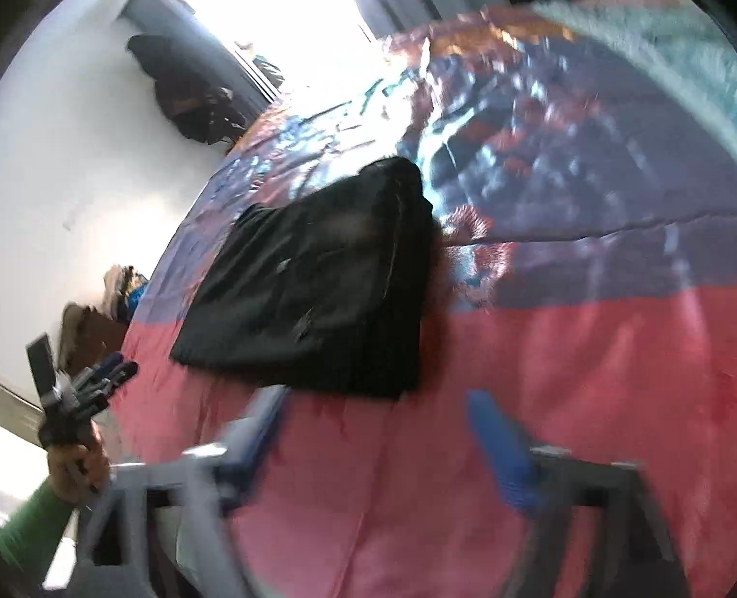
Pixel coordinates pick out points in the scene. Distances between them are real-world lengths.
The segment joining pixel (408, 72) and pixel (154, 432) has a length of 0.852 metres.
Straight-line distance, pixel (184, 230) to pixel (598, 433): 0.949 metres.
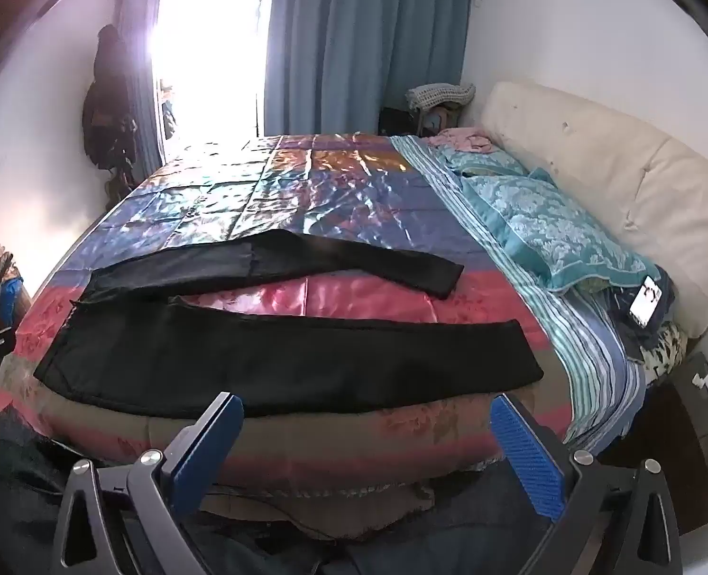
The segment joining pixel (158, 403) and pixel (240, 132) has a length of 3.003 metres.
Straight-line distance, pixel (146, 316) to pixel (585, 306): 1.011 metres.
